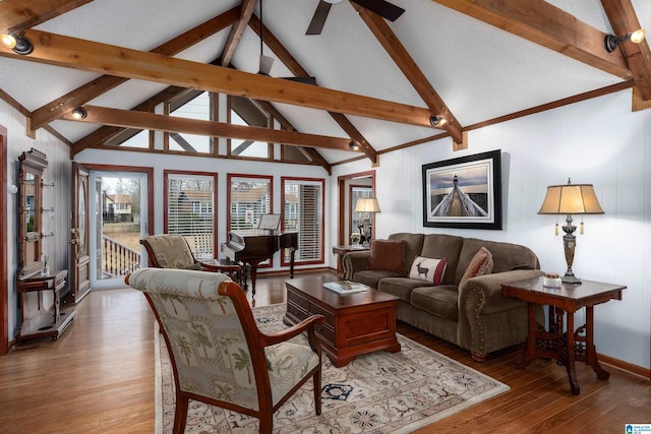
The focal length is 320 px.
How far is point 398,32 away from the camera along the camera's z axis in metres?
3.96

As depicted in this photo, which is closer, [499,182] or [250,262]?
[499,182]

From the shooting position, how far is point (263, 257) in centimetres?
505

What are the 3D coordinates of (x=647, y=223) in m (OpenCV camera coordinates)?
(2.73, 0.05, 2.75)

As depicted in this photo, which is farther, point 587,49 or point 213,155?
point 213,155

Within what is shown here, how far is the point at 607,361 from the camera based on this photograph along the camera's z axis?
2.96 m

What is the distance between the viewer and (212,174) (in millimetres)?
6531

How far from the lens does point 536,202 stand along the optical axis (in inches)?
142

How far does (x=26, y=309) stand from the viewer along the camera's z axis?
348 cm

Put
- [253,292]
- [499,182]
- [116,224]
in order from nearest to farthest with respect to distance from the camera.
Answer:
[499,182] < [253,292] < [116,224]

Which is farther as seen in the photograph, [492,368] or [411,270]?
[411,270]

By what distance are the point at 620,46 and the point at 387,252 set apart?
125 inches

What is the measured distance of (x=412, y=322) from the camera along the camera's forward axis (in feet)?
12.1

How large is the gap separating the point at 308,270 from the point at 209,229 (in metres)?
2.38

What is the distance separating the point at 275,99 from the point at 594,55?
279 centimetres

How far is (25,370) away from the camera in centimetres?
273

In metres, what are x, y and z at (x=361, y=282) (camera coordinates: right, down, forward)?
(0.50, 0.90, 4.48)

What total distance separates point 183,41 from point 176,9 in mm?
681

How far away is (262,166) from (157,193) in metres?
2.14

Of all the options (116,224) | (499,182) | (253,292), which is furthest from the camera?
(116,224)

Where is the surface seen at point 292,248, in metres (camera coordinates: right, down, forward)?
(-0.59, 0.57, 5.82)

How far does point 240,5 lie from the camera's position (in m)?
4.75

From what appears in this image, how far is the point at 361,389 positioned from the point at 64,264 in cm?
500
